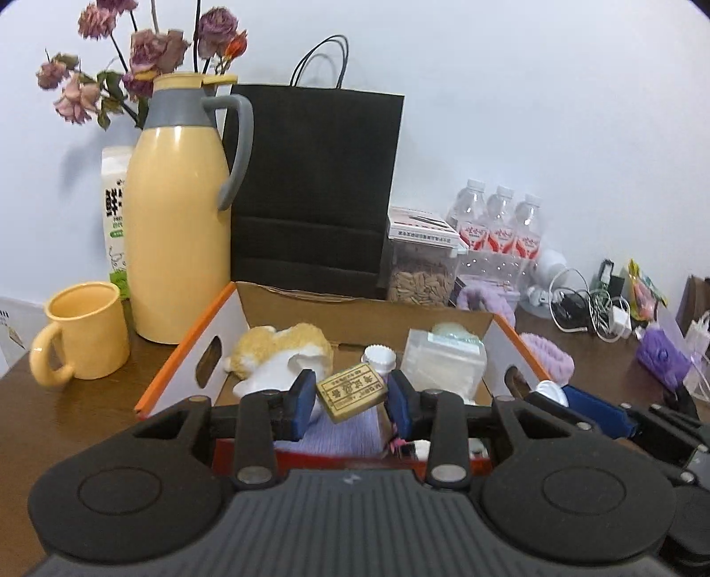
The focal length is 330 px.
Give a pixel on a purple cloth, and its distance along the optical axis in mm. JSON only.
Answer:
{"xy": [337, 432], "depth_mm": 200}

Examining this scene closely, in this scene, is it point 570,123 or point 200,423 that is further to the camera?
point 570,123

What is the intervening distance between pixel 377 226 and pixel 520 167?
33.2 centimetres

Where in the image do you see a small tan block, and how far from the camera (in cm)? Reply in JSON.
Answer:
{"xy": [356, 385], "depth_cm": 14.3}

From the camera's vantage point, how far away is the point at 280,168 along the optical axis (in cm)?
44.1

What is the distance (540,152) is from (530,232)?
167mm

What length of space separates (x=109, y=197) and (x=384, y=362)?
0.436 meters

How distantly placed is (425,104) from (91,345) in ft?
1.969

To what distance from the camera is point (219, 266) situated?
14.46 inches

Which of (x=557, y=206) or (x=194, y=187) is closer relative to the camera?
(x=194, y=187)

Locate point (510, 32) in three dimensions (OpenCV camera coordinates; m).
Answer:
(0.302, -0.506, 0.429)

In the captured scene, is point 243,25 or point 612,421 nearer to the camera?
point 612,421

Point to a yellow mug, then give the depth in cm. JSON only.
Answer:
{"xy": [84, 337], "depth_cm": 24.8}

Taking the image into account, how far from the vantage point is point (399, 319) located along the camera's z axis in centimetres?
39.6

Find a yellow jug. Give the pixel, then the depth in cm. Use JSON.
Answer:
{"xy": [177, 222], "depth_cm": 30.7}

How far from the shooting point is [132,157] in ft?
0.937

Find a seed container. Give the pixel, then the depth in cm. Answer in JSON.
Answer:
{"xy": [422, 274], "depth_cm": 48.9}

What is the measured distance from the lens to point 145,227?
11.78 inches

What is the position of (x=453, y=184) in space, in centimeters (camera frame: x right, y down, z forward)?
(18.3, -20.3, 56.1)

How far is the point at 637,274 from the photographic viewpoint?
1.991 ft

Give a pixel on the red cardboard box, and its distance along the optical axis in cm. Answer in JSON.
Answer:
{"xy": [187, 354], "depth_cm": 24.6}

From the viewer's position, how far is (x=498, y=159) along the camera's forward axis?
540 millimetres

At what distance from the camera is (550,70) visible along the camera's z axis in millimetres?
459
